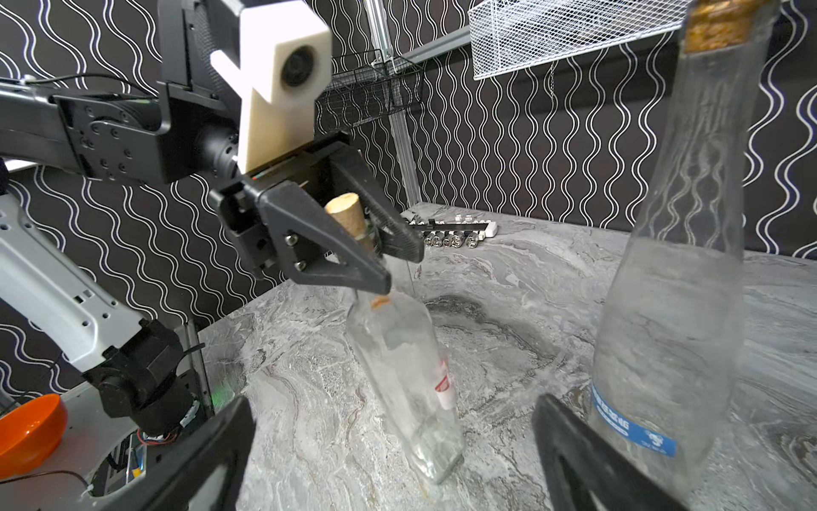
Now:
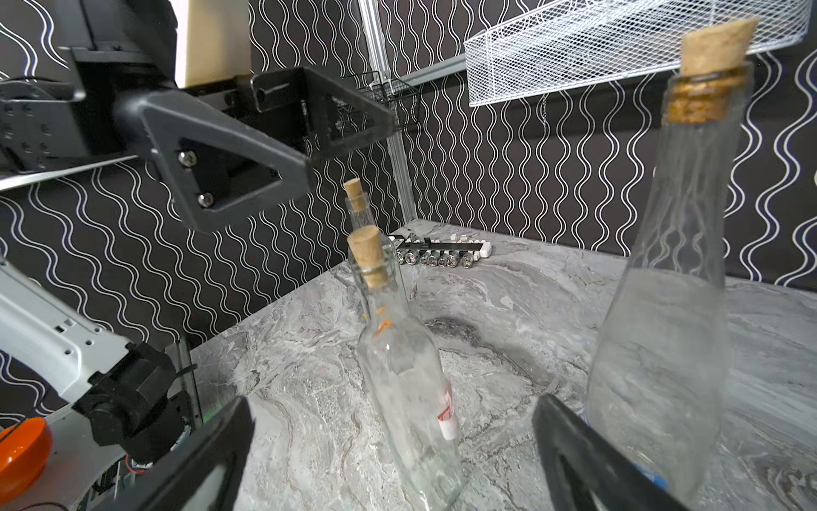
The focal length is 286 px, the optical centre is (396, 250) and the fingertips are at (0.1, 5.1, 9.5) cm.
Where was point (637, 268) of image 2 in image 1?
[644, 237]
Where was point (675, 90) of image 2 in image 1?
[694, 13]
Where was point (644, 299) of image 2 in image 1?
[652, 270]
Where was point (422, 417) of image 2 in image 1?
[422, 390]
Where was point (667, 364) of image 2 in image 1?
[678, 337]
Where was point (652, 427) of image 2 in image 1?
[660, 397]
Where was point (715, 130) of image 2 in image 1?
[737, 56]
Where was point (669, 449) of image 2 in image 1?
[678, 418]
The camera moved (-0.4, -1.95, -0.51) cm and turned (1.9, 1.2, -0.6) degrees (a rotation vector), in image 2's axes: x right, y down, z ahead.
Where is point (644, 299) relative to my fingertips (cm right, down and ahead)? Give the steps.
Same point in image 1: (652, 270)
Lens distortion: small, but non-square pixels can throw off triangulation
Estimated depth ≈ 17.7 cm
Right of the camera = (x - centre x) × depth / focal length = (644 - 396) × 17.7 / 286 = 15.3 cm
Down from the camera = (y - centre y) × depth / focal length = (299 - 250) × 17.7 / 286 = 3.0 cm
Offset = (right, down, depth) - fingertips = (15.3, 3.0, 17.7) - (0.1, 5.1, 9.5) = (15.2, -2.1, 8.2) cm
Between the fingers? no
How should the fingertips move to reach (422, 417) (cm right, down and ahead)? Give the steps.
Same point in image 1: (422, 390)
Lens distortion: small, but non-square pixels can throw off triangulation
Estimated depth ≈ 22.7 cm
Right of the camera ≈ 2.1 cm
Down from the camera ≈ 12.4 cm
Offset = (right, down, depth) - fingertips = (2.1, 12.4, 22.7) - (0.1, 5.1, 9.5) = (2.0, 7.3, 13.2) cm
Between the fingers? no
